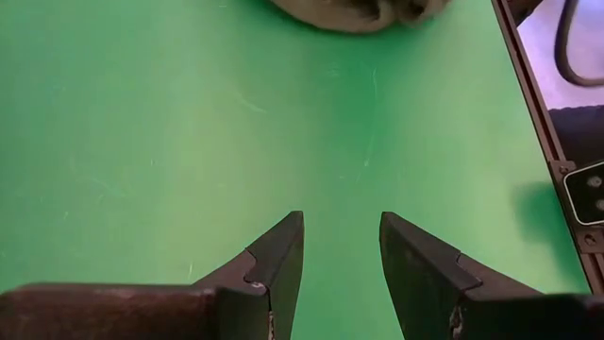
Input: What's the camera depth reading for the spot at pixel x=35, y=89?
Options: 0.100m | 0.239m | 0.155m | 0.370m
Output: 0.239m
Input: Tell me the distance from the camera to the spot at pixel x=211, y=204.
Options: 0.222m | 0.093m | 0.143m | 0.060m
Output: 0.222m
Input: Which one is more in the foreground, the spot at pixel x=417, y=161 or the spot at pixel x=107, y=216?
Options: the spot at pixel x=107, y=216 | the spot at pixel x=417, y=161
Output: the spot at pixel x=107, y=216
